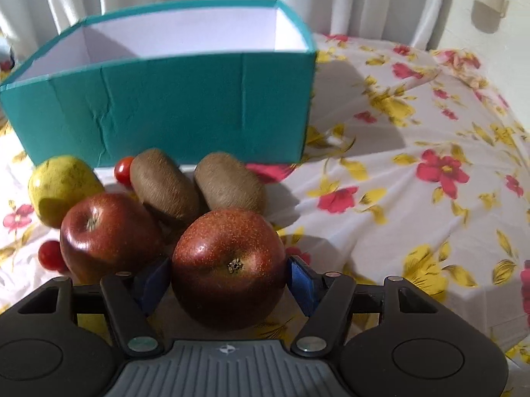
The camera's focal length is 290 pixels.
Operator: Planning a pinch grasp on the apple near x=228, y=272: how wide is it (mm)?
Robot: 51 millimetres.
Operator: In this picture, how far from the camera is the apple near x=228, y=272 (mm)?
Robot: 116 millimetres.
